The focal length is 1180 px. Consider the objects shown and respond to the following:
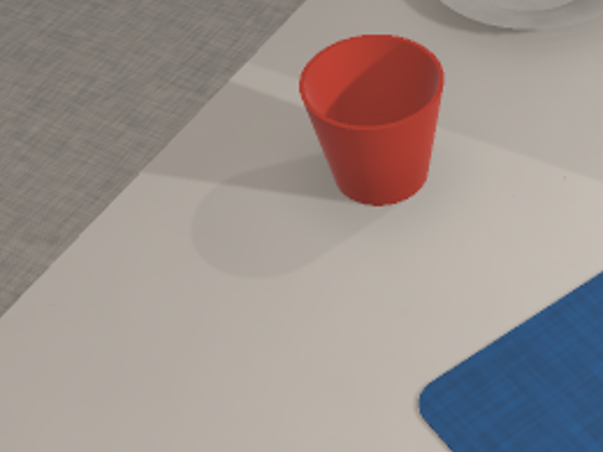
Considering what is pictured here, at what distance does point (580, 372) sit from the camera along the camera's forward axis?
2.068 ft

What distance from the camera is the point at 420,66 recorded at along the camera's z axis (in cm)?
72.0

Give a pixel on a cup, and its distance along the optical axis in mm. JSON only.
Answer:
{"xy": [374, 96], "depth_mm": 751}

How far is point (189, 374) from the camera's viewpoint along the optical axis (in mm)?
667

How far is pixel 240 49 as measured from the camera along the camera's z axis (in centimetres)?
185.3
